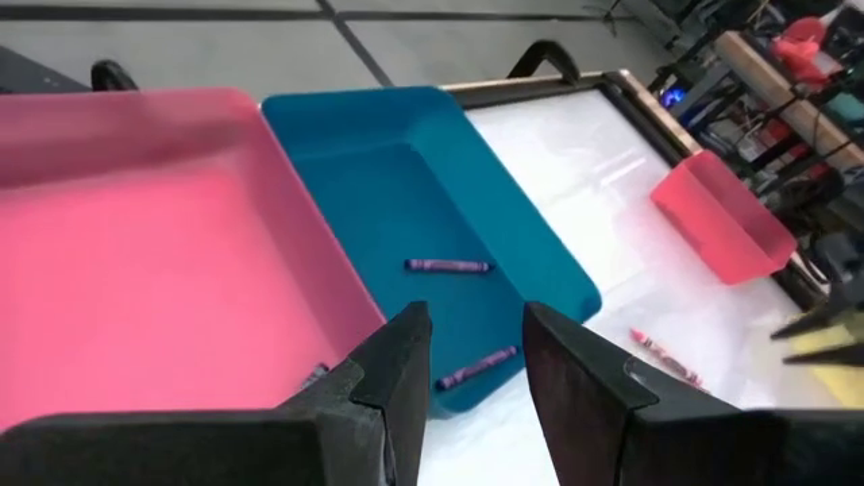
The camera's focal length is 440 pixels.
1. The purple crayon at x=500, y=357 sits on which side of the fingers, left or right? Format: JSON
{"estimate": "right"}
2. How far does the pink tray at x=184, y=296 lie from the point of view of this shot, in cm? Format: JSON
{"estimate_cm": 27.0}
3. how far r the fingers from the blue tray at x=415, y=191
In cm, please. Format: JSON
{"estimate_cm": 32.6}
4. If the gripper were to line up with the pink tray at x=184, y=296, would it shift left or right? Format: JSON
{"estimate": "left"}
